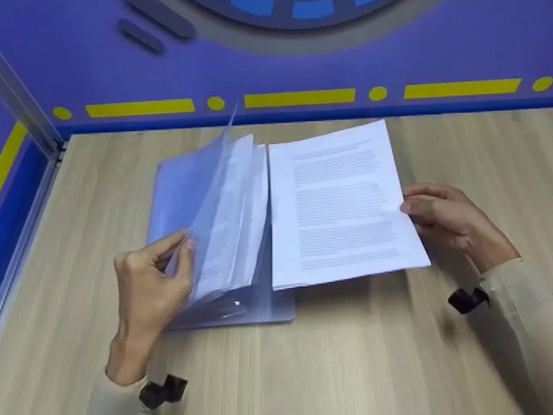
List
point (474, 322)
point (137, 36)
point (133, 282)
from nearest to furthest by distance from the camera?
point (133, 282) < point (474, 322) < point (137, 36)

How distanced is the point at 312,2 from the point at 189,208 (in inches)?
15.31

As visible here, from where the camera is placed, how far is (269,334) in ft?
1.998

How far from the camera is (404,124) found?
81.5cm

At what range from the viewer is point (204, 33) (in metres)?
0.684

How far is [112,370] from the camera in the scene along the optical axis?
44.6 cm

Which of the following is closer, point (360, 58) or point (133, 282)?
point (133, 282)

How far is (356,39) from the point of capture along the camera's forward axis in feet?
2.300

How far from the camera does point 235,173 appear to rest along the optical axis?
0.672 meters

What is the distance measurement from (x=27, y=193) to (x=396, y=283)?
2.381ft

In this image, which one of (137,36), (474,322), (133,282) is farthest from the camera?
(137,36)

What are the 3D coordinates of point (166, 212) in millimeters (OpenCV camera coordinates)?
(-191, 9, 707)

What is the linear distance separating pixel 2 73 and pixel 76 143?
0.179m

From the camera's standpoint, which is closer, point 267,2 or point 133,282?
point 133,282

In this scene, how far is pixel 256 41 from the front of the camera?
0.702 meters

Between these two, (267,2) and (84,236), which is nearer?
(267,2)

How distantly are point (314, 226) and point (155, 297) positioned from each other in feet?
0.902

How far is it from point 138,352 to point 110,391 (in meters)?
0.046

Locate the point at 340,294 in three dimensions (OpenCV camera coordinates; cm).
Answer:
(9.8, 13.4, 62.5)

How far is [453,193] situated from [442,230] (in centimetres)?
6.1

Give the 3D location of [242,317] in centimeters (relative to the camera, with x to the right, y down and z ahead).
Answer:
(-5.0, 16.4, 61.1)

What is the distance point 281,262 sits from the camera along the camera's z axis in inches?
23.16

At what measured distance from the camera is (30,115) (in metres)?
0.795
